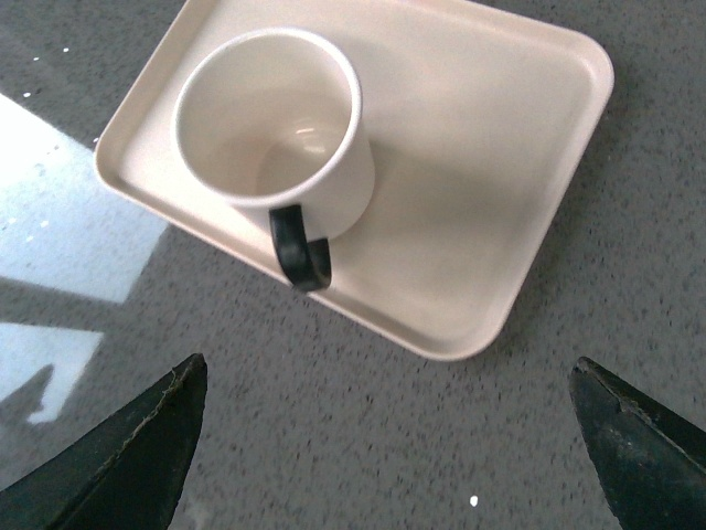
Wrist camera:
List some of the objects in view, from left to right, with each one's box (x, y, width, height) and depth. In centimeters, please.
beige plastic tray: [96, 0, 517, 360], 27.9 cm
white mug: [173, 28, 201, 264], 27.5 cm

